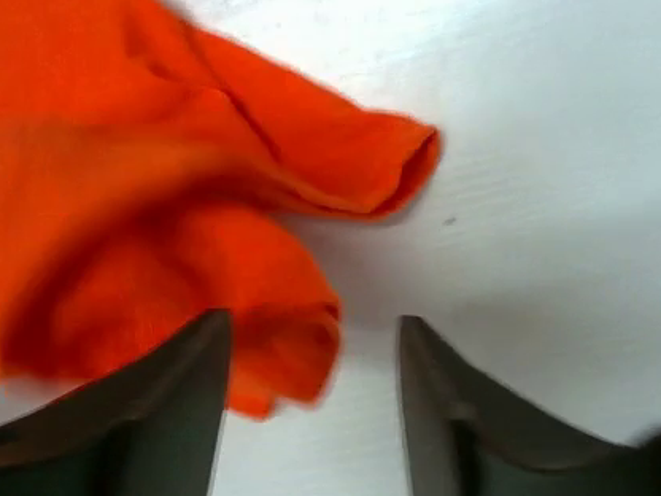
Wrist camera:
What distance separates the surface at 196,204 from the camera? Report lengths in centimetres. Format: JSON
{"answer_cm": 25.2}
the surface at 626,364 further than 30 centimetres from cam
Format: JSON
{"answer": false}
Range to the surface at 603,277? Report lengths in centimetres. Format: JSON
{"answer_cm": 23.4}
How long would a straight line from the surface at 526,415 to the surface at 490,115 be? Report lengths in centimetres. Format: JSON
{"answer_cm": 16.9}
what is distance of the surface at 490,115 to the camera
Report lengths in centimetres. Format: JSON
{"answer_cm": 23.4}
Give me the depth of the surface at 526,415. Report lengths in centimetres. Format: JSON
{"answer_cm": 8.5}
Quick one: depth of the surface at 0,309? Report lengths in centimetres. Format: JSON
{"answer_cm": 26.2}
